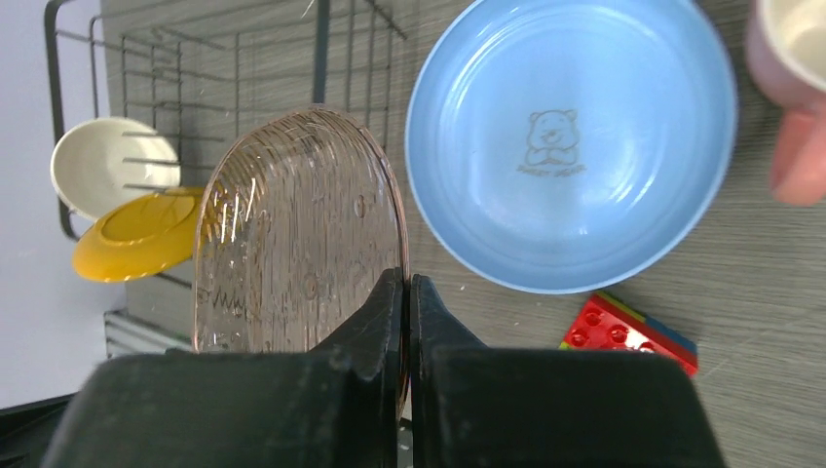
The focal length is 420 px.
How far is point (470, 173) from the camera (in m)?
0.31
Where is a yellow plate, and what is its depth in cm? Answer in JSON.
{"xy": [136, 234], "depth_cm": 39.0}
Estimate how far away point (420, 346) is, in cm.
8.2
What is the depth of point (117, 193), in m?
0.47
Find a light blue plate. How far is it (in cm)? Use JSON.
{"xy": [570, 146], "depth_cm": 27.6}
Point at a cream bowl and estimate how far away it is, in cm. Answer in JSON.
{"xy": [107, 166], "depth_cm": 46.3}
